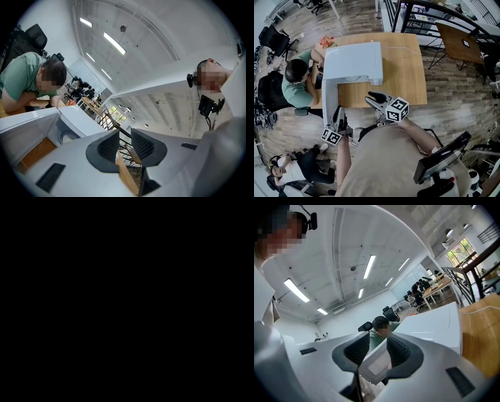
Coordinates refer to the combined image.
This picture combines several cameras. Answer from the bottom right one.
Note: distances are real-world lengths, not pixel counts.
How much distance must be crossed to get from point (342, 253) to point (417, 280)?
5.145 meters

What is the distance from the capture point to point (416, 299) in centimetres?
244.7

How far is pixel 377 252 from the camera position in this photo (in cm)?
264.6

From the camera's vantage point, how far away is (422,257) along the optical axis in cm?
324.0

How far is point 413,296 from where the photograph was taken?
2.726 meters

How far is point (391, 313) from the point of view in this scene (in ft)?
9.170

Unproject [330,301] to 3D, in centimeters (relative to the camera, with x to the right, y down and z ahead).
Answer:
(-319.6, -11.8, 372.2)

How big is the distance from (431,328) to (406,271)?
18.852ft

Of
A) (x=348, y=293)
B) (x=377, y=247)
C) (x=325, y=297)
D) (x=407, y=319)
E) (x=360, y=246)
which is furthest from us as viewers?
(x=348, y=293)

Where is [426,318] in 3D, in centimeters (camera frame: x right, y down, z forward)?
(31.9, 9.5, 32.8)

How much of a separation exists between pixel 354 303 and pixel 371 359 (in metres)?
5.003

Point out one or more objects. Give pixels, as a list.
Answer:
- door (375,364)

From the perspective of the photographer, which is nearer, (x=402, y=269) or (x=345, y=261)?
(x=345, y=261)

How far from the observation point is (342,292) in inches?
153.92

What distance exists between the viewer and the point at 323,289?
2571mm

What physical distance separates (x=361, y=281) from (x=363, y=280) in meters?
0.148

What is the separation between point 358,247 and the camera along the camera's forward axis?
6.318 feet
